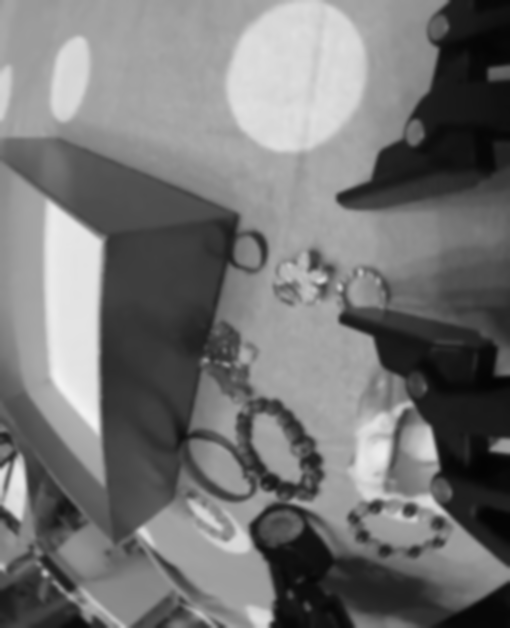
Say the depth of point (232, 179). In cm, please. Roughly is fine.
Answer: 16
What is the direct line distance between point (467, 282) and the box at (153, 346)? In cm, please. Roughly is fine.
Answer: 13
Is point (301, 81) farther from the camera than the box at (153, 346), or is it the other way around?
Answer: box at (153, 346)
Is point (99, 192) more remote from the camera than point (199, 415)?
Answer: no
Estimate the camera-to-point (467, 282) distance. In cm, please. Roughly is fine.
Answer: 12
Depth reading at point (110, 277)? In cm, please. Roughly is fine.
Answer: 12
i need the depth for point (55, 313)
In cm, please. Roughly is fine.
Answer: 31
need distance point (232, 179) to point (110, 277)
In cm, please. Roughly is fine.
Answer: 8
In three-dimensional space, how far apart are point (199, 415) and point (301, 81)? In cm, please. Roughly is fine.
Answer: 20
